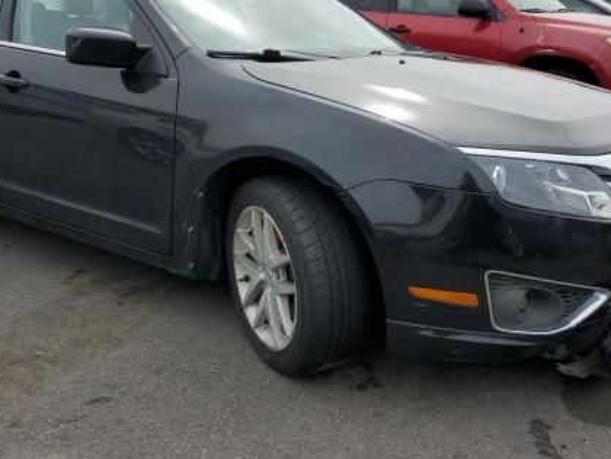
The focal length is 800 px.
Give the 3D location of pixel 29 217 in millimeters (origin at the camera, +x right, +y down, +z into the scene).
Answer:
(-1293, -54, 3711)

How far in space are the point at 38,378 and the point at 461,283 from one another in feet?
5.05

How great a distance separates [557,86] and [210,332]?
5.55 feet

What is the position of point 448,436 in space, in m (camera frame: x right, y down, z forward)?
(0.45, 0.65, 2.58)

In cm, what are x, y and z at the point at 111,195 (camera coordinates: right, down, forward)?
(-80, -14, 327)

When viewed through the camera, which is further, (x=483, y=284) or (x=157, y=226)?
(x=157, y=226)

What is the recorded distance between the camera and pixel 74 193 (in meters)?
3.42

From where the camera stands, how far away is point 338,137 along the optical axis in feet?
8.49

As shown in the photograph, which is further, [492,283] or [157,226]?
[157,226]

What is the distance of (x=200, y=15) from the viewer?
3.26 metres

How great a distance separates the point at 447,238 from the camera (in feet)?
8.00

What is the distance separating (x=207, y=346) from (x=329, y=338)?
665mm

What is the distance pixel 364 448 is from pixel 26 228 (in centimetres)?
281

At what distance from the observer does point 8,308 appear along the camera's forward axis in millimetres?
3480

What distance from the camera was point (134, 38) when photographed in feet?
10.3

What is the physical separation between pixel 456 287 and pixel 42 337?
1.70m

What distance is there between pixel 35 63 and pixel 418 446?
7.53 ft

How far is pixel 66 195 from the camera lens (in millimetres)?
3467

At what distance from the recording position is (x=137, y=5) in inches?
127

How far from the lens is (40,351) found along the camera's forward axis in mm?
3081

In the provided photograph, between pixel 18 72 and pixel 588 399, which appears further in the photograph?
pixel 18 72
